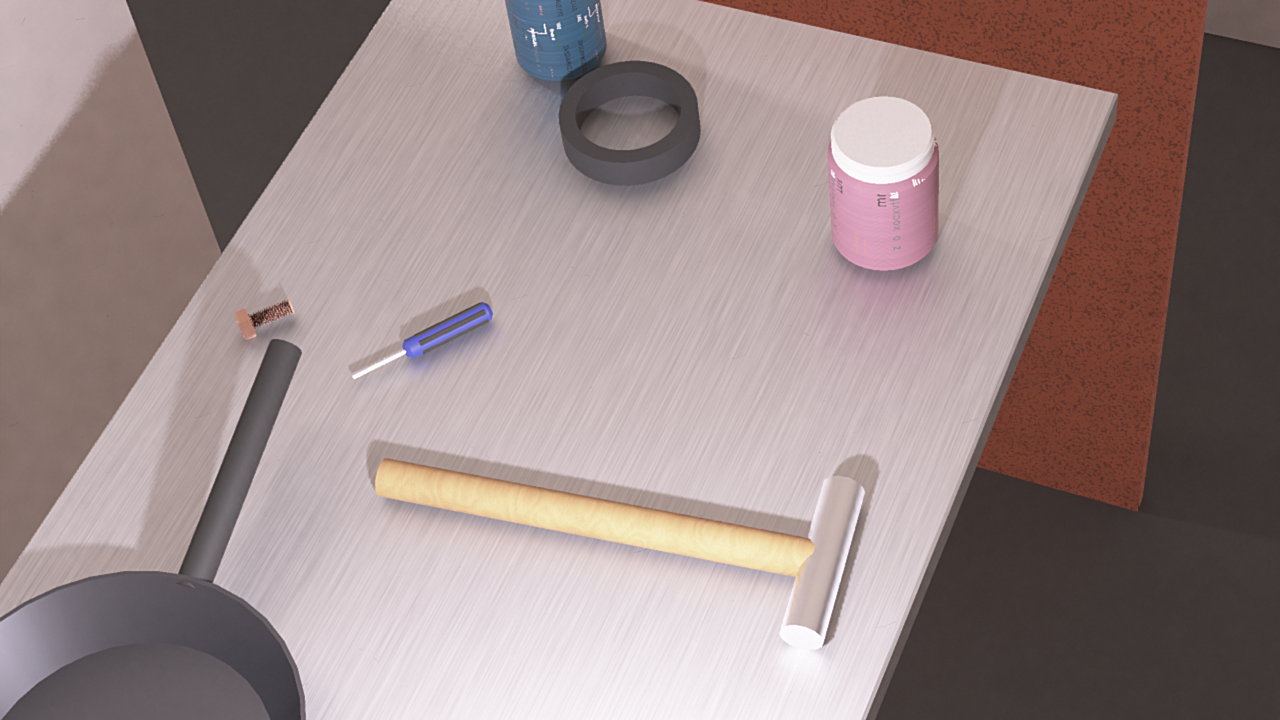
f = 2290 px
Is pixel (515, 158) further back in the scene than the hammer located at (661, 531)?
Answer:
yes
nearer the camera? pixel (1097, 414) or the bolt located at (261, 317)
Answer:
the bolt located at (261, 317)
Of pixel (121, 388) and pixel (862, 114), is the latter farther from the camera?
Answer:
no
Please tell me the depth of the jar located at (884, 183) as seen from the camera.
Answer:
about 1.48 m
